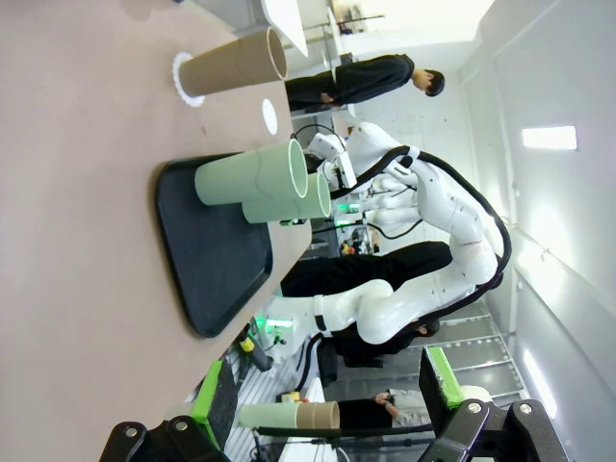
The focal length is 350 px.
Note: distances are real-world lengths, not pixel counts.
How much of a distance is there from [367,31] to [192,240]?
4.419 metres

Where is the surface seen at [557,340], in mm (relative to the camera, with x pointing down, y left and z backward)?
(973, -2380, -2626)

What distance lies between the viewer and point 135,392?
0.337 metres

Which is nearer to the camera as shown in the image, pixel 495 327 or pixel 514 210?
pixel 514 210

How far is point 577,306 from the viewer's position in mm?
2291

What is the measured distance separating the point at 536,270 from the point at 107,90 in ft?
12.428

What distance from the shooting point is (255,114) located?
0.800m

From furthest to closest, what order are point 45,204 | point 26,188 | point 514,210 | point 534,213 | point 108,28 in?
point 514,210, point 534,213, point 108,28, point 45,204, point 26,188

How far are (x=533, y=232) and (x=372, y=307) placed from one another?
3057 mm

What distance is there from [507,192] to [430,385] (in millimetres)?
4267

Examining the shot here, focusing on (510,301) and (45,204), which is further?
(510,301)

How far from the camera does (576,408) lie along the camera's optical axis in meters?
2.142

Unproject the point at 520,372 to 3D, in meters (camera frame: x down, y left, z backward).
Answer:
(1.565, -2.487, -3.352)

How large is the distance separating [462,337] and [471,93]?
3.354m

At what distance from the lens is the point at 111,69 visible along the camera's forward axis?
1.135 ft

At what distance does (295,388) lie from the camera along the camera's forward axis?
1.229 m

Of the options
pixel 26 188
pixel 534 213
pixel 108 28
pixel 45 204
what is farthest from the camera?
pixel 534 213

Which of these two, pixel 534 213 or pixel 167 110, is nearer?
pixel 167 110

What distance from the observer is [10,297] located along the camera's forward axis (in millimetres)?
211

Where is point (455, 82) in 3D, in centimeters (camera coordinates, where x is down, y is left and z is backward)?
(-228.2, -219.1, -449.9)

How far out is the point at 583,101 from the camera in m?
1.882

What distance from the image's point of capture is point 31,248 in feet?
0.789

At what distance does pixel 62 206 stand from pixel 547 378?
3930mm
